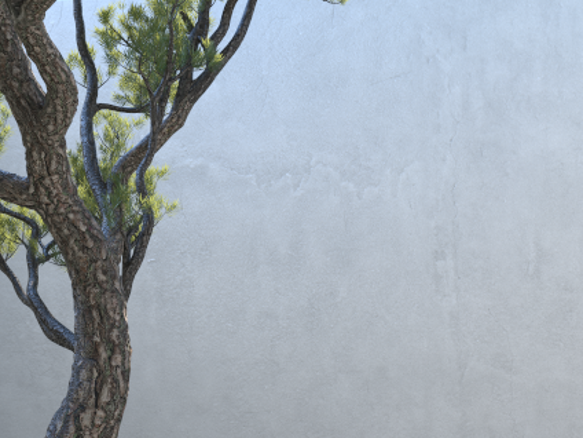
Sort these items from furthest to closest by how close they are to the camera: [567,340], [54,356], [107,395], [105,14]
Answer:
[54,356] → [567,340] → [105,14] → [107,395]

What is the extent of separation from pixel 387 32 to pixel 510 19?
59 cm

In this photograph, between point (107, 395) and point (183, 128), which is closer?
point (107, 395)

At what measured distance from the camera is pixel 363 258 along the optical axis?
227 inches

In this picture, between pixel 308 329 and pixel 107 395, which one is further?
pixel 308 329

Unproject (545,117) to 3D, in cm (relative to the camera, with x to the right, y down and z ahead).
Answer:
(119, -48, 574)

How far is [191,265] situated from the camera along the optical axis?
5.89 meters

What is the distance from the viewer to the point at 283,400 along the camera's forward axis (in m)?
5.73

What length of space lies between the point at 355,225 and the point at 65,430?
123 inches

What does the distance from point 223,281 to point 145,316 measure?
406 mm

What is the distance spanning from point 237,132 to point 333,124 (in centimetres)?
46

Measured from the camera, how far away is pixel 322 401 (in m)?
5.70

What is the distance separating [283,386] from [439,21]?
187 cm

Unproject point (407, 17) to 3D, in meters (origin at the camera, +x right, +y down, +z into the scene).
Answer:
(0.56, -0.95, 5.91)

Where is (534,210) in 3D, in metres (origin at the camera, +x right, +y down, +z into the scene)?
(1.14, -0.05, 5.68)

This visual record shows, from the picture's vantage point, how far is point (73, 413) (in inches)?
111

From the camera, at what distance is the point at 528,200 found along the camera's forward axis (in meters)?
5.69

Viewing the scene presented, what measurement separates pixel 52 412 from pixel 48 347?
31cm

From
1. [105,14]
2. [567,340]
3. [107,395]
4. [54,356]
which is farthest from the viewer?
[54,356]

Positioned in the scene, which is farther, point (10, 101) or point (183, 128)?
point (183, 128)

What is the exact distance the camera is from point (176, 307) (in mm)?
5870

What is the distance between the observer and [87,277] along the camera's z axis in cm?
295

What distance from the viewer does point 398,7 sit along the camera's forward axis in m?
5.92
